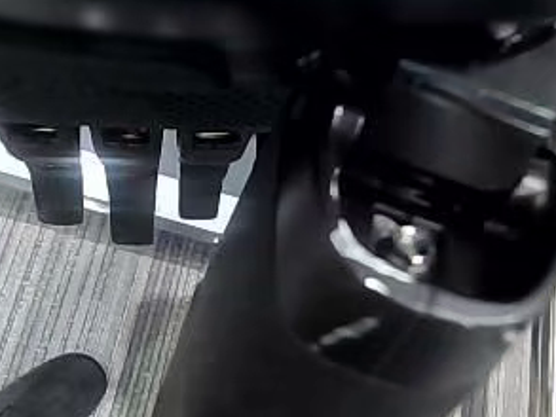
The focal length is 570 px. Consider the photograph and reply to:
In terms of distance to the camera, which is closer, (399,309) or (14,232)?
(399,309)

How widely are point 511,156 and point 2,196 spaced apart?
578mm

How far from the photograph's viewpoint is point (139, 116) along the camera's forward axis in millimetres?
75

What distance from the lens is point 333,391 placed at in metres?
0.069

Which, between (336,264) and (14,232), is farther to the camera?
(14,232)

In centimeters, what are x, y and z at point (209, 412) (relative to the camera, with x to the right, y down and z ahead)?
(-1.0, 3.0, 8.3)

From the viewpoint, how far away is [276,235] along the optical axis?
0.214ft

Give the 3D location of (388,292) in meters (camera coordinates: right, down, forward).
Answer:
(0.011, 0.008, 0.059)

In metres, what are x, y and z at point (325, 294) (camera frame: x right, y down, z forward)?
(0.005, 0.009, 0.062)

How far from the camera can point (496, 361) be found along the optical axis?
2.60 inches

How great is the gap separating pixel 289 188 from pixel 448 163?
1.6cm

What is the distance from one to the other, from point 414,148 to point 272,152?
0.052ft

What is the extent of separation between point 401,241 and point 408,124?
0.012 m

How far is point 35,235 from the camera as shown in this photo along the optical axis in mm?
554

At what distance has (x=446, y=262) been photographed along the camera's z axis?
2.53 inches

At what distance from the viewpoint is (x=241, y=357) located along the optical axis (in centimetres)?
7.4

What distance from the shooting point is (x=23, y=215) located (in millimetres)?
556

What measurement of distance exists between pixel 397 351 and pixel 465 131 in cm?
2.3

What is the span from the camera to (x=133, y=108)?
0.072m

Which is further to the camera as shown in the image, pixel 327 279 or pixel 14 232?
pixel 14 232
